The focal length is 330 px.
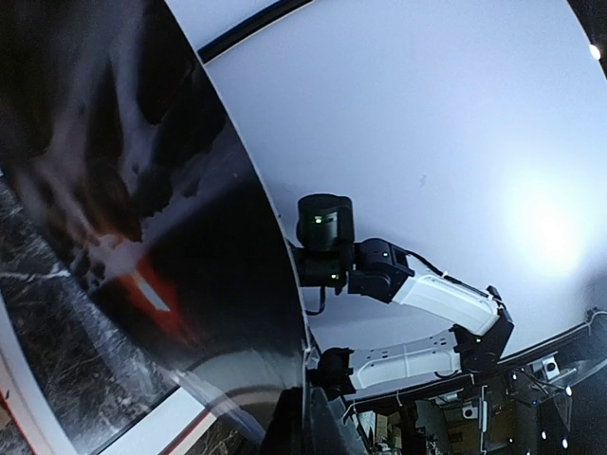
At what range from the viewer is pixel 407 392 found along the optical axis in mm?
746

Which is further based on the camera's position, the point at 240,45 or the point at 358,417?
the point at 358,417

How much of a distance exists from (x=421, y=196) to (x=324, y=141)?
9.60 inches

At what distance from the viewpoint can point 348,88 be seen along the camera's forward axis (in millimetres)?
664

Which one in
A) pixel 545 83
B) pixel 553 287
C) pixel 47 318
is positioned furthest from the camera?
pixel 553 287

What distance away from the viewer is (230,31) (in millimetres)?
681

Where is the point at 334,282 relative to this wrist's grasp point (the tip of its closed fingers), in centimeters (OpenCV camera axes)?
(5.0, 1.8, 34.1)

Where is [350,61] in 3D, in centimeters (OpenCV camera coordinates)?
(12.1, -37.0, 65.0)

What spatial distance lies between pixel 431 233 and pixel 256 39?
61.3 centimetres

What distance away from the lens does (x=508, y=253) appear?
0.63 m

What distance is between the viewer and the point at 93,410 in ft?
0.84

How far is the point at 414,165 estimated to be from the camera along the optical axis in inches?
25.92

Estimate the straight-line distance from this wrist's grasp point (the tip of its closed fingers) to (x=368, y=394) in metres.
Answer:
0.85

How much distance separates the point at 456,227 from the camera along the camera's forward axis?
0.66 m

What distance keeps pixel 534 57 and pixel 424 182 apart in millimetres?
413

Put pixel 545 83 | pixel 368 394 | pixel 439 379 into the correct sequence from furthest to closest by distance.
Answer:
pixel 368 394, pixel 439 379, pixel 545 83

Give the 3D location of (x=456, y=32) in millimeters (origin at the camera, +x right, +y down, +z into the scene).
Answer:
(356, -432, 569)

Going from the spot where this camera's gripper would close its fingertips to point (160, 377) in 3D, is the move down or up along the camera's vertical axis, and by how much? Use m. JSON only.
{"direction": "down", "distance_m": 0.136}

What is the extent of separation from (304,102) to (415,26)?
31.4cm

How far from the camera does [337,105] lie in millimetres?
679

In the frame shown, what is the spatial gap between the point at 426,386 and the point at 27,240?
2.857 feet

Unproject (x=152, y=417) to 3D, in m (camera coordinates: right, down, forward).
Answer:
(-0.171, 0.225, 0.316)

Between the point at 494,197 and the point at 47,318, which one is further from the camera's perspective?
the point at 494,197

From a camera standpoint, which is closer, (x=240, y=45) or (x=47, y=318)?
(x=47, y=318)

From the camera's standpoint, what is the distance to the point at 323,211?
394mm

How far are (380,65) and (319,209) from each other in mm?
438

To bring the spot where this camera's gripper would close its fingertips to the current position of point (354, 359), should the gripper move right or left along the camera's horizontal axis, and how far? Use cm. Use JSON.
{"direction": "right", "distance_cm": 10.2}
